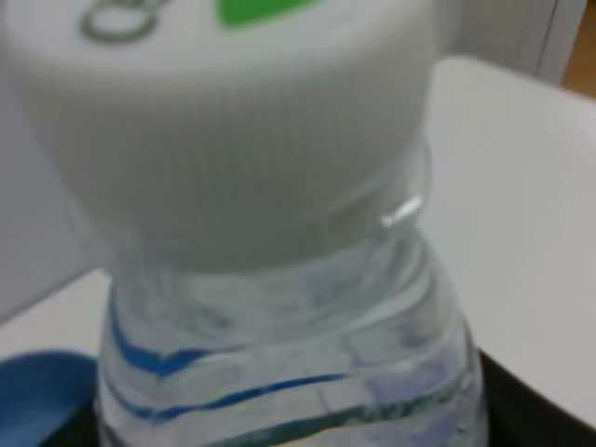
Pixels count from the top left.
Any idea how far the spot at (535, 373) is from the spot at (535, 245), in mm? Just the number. 120
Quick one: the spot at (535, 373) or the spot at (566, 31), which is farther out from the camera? spot at (566, 31)
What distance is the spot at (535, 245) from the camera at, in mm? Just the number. 430
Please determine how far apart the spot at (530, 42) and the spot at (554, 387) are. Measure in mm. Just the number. 465
